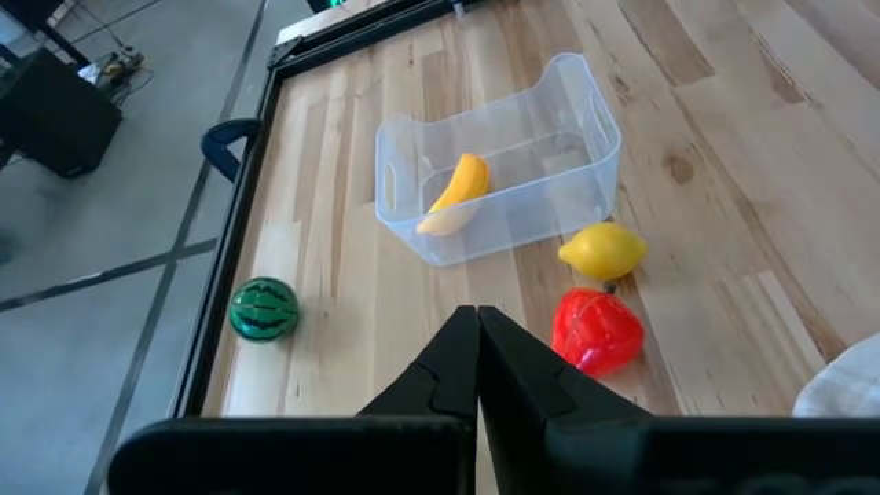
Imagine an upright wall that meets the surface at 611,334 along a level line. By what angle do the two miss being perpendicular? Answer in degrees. 15
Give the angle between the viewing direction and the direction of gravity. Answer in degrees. 40
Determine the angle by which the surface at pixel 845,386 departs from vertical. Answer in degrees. 90
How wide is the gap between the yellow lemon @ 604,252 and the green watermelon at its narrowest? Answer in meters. 0.247
